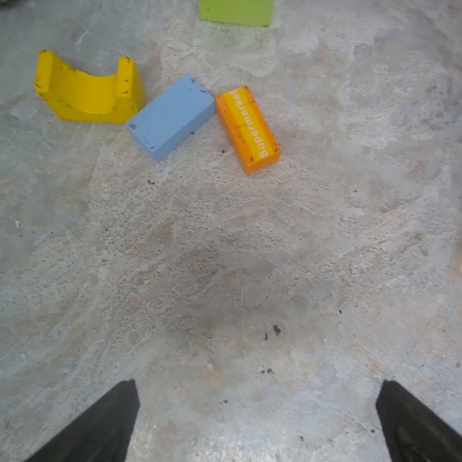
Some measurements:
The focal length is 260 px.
which one's farther from the fingertips, the blue block at (172, 116) or the yellow arch? Answer: The yellow arch.
Does the distance from the fingertips to the orange block at (247, 130), in a straight line, come to at most 30 centimeters? (yes/no) Answer: Yes.
